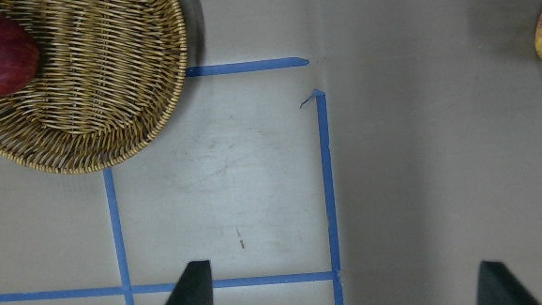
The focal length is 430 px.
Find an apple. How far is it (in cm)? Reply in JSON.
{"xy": [17, 46], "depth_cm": 39.6}
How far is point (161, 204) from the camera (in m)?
0.47
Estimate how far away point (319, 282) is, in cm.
47.9
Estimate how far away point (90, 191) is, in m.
0.47
